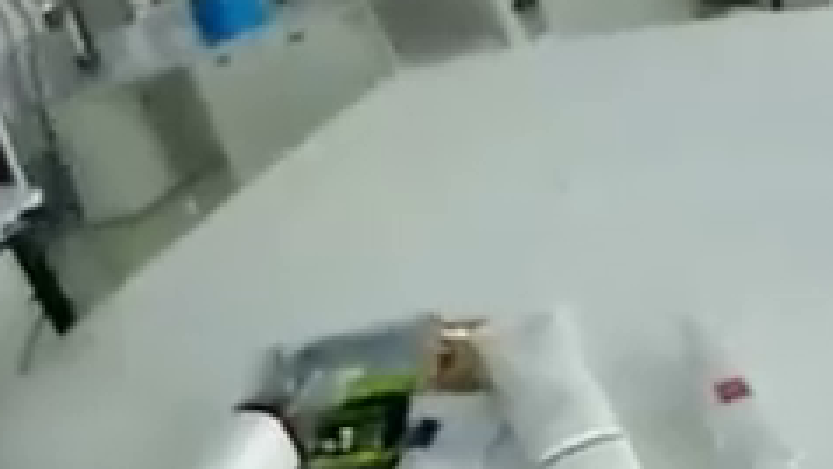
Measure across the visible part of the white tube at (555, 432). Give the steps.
Actual span ≈ 4.7 cm
Edges: (519, 449), (615, 406)
Span in pixels = √((615 - 519)² + (449 - 406)²) = 105 px
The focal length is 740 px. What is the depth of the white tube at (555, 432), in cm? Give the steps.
Depth = focal length × actual span / span in pixels = 740 × 4.7 / 105 = 33.1 cm
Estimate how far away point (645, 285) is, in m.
0.43
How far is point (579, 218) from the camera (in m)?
0.54
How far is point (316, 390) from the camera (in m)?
0.45
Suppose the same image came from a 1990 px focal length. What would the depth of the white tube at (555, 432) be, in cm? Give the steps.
Depth = focal length × actual span / span in pixels = 1990 × 4.7 / 105 = 89.1 cm
